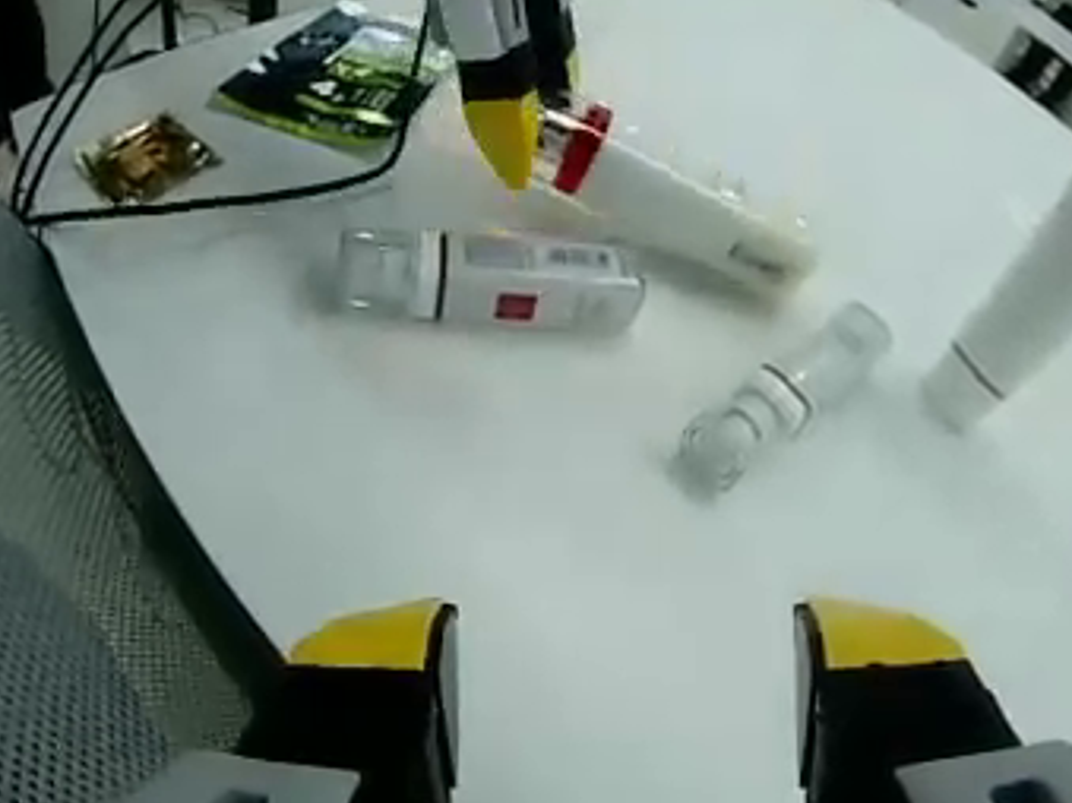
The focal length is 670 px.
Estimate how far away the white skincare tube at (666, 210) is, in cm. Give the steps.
Real span ≈ 3.9 cm
Opposite edges: (646, 246), (687, 175)
Apparent span = √((687 - 646)² + (246 - 175)²) = 82 px
Depth = focal length · real span / apparent span = 670 · 3.9 / 82 = 31.9 cm
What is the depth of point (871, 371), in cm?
31.7
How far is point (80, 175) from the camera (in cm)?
23.8
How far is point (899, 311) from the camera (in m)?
0.360
